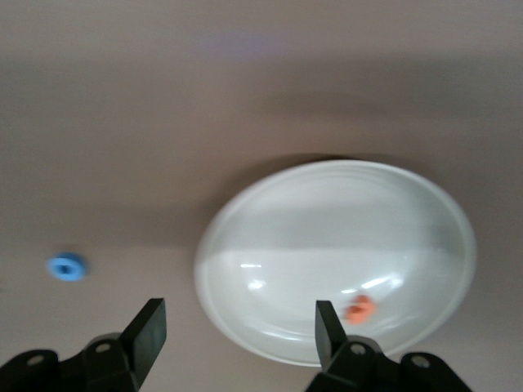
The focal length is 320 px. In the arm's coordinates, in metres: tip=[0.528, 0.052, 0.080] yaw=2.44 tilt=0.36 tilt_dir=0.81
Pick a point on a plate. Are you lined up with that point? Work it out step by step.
Plate: pixel (338, 232)
Spot straight below the gripper: (249, 228)
Offset right in the image ≈ 0.067 m
Offset up in the image ≈ -0.005 m
Image right, in the arm's axes = (cos(yaw), sin(yaw)) = (cos(2.44), sin(2.44)) = (-0.764, 0.645)
Image up, in the arm's axes = (-sin(yaw), cos(yaw)) = (-0.645, -0.764)
Move = offset right · image right + offset up · image up = 0.067 · (-0.764, 0.645) + (-0.005) · (-0.645, -0.764) = (-0.048, 0.047) m
Target = tip + move = (0.528, 0.052) + (-0.048, 0.047) = (0.480, 0.099) m
Distance to move = √((-0.048)² + 0.047²) = 0.067 m
Lined up (within 0.02 m)? 0.067 ≥ 0.02, so no
